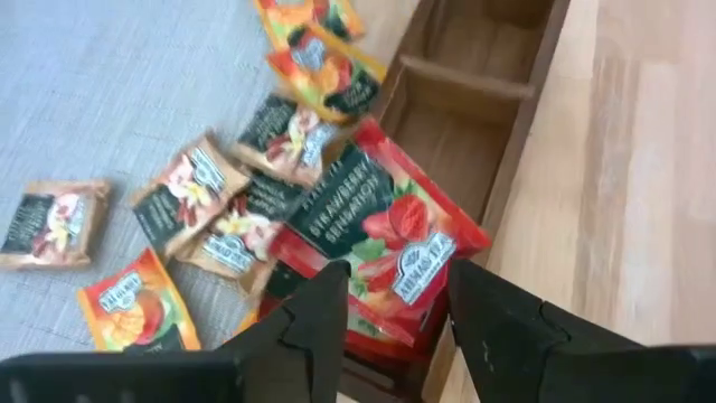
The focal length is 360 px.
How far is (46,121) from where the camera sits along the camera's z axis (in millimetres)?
280

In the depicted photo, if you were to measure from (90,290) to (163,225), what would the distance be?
0.056 metres

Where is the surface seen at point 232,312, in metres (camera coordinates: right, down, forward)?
(-0.076, 0.063, 0.213)

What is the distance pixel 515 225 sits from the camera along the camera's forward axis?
0.206m

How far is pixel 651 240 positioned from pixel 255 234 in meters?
0.223

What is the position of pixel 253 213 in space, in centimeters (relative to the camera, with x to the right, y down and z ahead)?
(-6.7, 0.5, 22.7)

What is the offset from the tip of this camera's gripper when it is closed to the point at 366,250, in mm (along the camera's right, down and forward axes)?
(-8, -2, 29)

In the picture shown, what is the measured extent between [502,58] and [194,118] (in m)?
0.217

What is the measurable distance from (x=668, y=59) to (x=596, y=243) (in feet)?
0.425

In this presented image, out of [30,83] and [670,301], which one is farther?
[30,83]

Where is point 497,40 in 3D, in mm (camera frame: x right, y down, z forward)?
(91, -109, 239)

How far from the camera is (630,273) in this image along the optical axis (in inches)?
7.47

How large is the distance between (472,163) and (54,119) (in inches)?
12.43

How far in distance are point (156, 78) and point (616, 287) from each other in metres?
0.336

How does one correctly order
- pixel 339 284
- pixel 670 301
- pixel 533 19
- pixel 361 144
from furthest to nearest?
pixel 533 19 → pixel 670 301 → pixel 361 144 → pixel 339 284

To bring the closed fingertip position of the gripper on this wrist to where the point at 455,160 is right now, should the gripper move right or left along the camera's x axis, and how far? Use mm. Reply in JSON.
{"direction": "right", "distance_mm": 48}

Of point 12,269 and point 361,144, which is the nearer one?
point 361,144

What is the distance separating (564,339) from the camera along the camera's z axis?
58 mm

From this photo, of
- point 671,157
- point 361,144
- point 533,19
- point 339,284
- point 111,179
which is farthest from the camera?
point 111,179

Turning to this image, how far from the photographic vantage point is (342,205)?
0.454ft

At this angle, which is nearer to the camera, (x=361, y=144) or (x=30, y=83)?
(x=361, y=144)

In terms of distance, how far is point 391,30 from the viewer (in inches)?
10.16

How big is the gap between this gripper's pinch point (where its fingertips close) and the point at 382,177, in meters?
0.042

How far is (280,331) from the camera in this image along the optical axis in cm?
6.3

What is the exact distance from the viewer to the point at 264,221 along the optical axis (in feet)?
0.736

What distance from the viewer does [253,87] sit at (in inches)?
10.23

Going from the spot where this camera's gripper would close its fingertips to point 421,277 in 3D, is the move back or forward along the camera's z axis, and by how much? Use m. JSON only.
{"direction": "forward", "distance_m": 0.030}
